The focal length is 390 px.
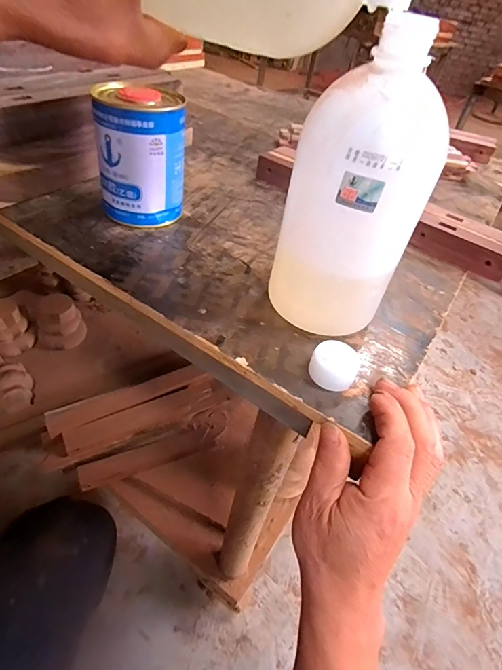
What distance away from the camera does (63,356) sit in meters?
0.902

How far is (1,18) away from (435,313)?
0.365 metres

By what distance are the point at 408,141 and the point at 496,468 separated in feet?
3.762

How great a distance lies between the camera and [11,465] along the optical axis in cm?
93.0

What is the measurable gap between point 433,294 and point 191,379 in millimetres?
529

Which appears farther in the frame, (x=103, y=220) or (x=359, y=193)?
(x=103, y=220)

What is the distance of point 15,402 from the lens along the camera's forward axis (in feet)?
2.470

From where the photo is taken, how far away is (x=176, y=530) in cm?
68.9

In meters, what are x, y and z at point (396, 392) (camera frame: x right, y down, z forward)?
(0.098, 0.038, 0.267)

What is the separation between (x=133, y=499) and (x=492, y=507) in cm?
88.5

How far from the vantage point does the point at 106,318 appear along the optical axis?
103.6cm

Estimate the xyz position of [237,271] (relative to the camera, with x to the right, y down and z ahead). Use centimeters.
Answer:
(-1.2, -6.0, 36.9)

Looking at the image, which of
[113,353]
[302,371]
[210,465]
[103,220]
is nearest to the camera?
[302,371]

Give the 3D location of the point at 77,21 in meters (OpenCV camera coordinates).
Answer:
(-0.088, -0.160, 0.196)

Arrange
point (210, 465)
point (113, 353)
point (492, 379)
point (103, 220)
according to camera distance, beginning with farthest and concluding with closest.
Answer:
point (492, 379)
point (113, 353)
point (210, 465)
point (103, 220)

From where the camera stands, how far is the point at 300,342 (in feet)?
1.025

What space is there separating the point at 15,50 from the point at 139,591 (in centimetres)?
89.2

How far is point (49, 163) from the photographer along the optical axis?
411 mm

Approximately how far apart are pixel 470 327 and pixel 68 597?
1522 millimetres

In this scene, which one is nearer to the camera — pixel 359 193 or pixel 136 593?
pixel 359 193

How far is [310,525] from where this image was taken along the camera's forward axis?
0.835ft

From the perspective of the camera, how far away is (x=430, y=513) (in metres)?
0.976
